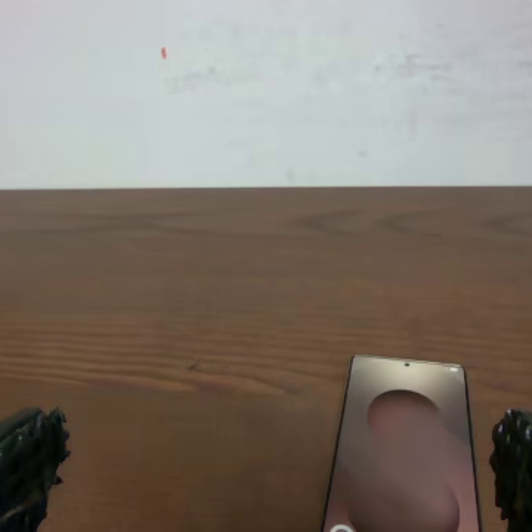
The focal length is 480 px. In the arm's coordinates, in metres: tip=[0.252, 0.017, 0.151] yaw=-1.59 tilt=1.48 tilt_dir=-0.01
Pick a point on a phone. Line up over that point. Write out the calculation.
Phone: at (402, 482)
Spot straight below the gripper: below the picture
Gap right in the picture ≈ 0.059 m
Gap up in the picture ≈ 0.091 m
Picture right, in the arm's axes = (cos(yaw), sin(yaw)) = (cos(-1.59), sin(-1.59)) = (-0.019, -1.000)
Picture up, in the arm's axes = (-sin(yaw), cos(yaw)) = (1.000, -0.019)
Move = gap right × picture right + gap up × picture up = 0.059 × (-0.019, -1.000) + 0.091 × (1.000, -0.019) = (0.090, -0.061) m
Goal = tip + move = (0.252, 0.017) + (0.090, -0.061) = (0.342, -0.044) m
Distance to move = √(0.090² + (-0.061)²) = 0.109 m
Already lined up (within 0.02 m)? 0.109 ≥ 0.02, so no
